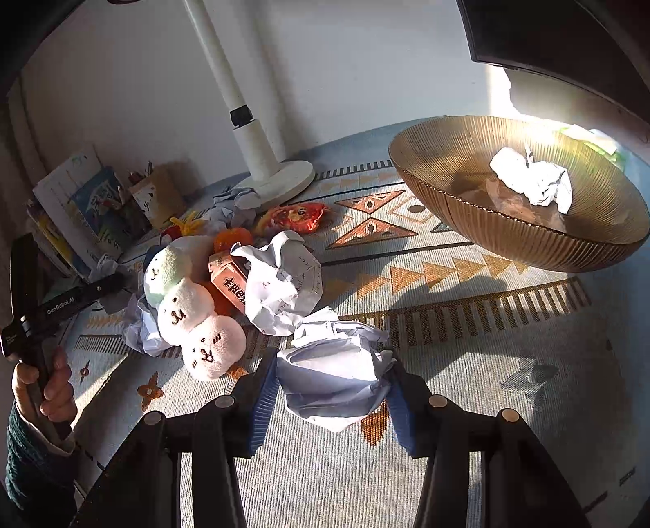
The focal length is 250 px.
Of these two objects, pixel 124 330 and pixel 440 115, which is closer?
pixel 124 330

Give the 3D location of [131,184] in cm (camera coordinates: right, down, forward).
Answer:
(-45.2, -20.1, 44.2)

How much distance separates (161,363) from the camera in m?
0.192

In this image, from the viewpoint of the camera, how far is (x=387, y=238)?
228 millimetres

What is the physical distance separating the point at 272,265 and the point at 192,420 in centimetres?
10.6

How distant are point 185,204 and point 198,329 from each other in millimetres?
438

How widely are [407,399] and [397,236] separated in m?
0.173

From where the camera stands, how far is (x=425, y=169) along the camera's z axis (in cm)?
24.7

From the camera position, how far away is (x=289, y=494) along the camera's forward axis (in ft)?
0.312

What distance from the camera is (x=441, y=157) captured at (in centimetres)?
26.2

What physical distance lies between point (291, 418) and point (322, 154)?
412 millimetres

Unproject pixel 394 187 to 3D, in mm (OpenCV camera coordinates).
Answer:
(85, -95, 294)

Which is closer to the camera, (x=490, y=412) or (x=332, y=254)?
(x=490, y=412)

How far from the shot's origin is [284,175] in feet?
1.237

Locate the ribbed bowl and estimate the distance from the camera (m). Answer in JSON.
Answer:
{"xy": [467, 219], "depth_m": 0.131}

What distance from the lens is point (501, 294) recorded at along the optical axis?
5.90 inches

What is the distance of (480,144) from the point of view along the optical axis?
261 millimetres
